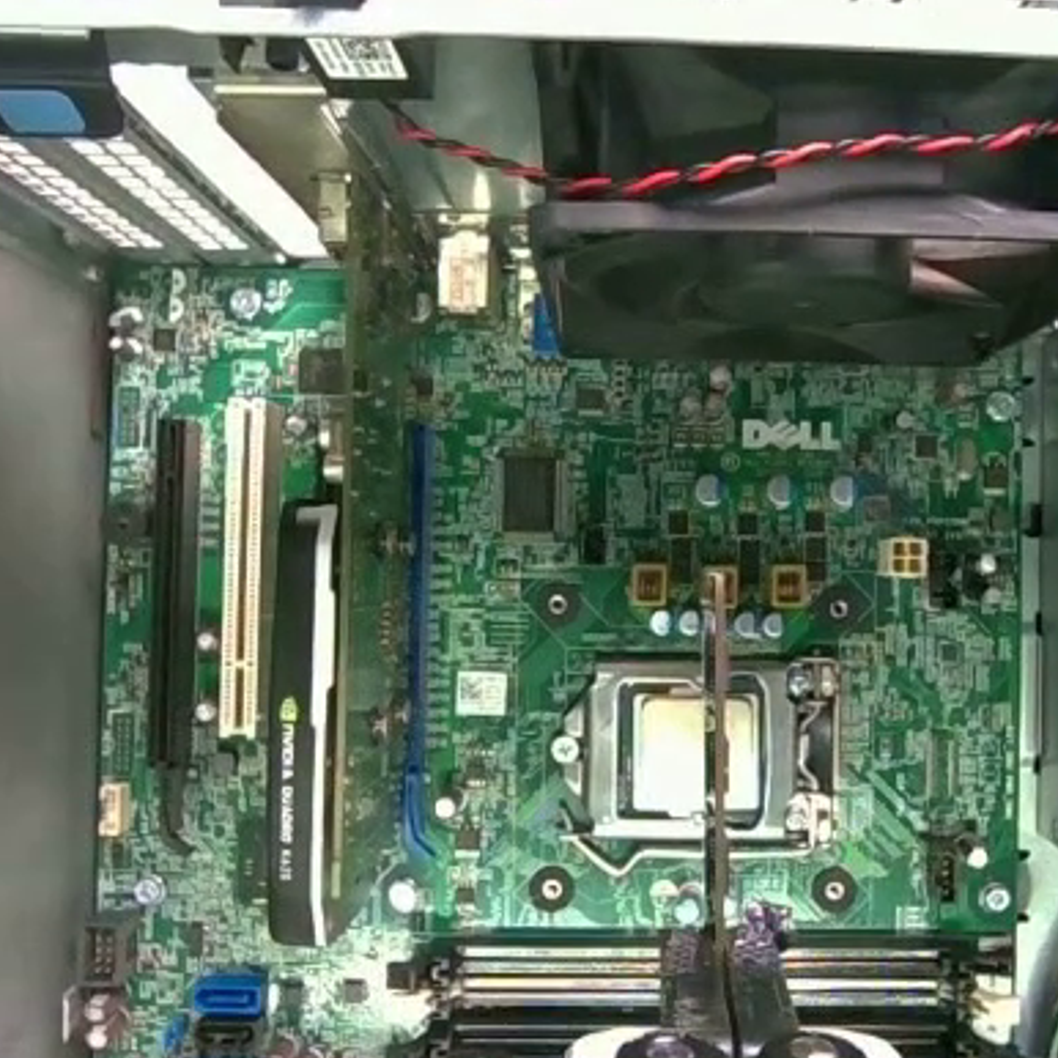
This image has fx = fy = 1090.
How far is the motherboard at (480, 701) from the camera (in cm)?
29.0
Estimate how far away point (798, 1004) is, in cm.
28.6
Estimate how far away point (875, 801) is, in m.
0.29
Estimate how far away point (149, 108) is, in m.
0.19
